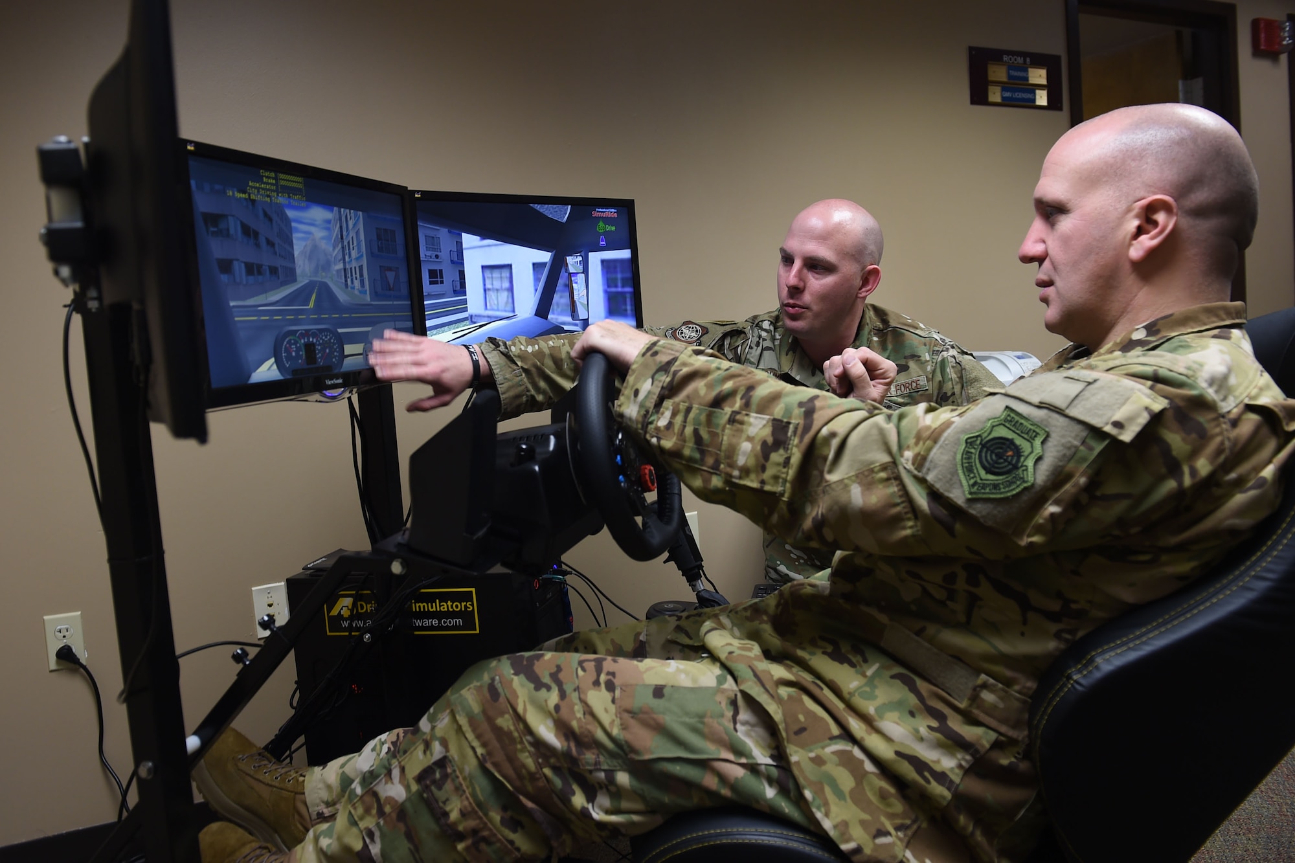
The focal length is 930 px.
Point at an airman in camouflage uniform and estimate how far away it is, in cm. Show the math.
Location: (912, 565)
Edge pixels: (212, 860), (1253, 208)
Size in pixels = √((1253 - 212)² + (860 - 208)²) = 1228 px
True size ≈ 156.0 cm
Distance from the camera = focal length × true size / size in pixels = 930 × 156.0 / 1228 = 118.1 cm
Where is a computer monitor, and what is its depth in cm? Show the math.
Location: (294, 274)
Edge pixels: (258, 157), (330, 393)
Size in pixels = √((330 - 258)² + (393 - 157)²) = 247 px
True size ≈ 36.6 cm
Distance from the camera = focal length × true size / size in pixels = 930 × 36.6 / 247 = 137.8 cm
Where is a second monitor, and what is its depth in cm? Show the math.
Location: (524, 265)
Edge pixels: (421, 262), (636, 265)
Size in pixels = √((636 - 421)² + (265 - 262)²) = 215 px
True size ≈ 47.7 cm
Distance from the camera = focal length × true size / size in pixels = 930 × 47.7 / 215 = 206.3 cm
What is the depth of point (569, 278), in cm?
215.2
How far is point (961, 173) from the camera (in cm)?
309.5
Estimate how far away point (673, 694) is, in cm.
121.5
